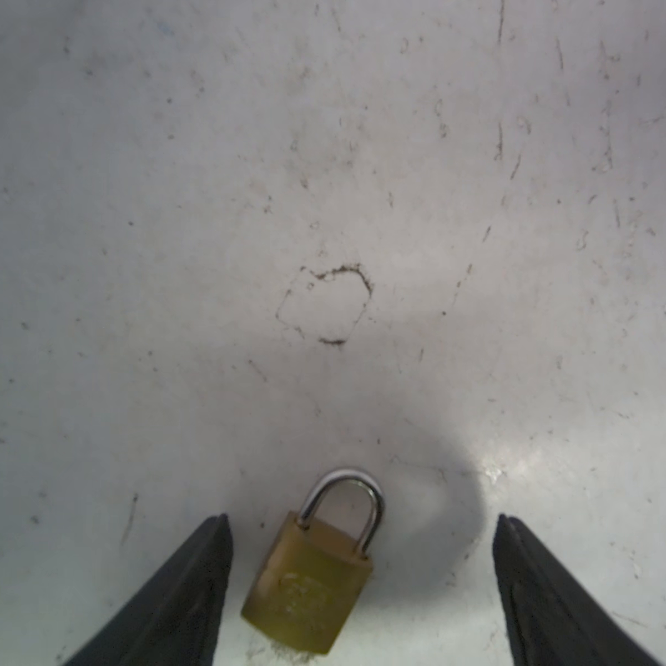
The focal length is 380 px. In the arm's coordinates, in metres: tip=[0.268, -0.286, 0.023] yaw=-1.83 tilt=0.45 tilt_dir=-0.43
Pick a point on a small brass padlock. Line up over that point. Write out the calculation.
Small brass padlock: pixel (307, 586)
Where the gripper would land: (362, 536)
Offset right in the image ≈ -0.014 m
Offset up in the image ≈ -0.008 m
Image right, in the arm's axes = (cos(yaw), sin(yaw)) = (cos(-1.83), sin(-1.83)) = (-0.256, -0.967)
Image up, in the arm's axes = (-sin(yaw), cos(yaw)) = (0.967, -0.256)
Move = offset right × image right + offset up × image up = -0.014 × (-0.256, -0.967) + (-0.008) × (0.967, -0.256) = (-0.004, 0.016) m
Goal = tip + move = (0.268, -0.286) + (-0.004, 0.016) = (0.264, -0.270) m
Distance to move = √((-0.004)² + 0.016²) = 0.016 m
Lined up to begin with (within 0.02 m)? 0.016 < 0.02, so yes
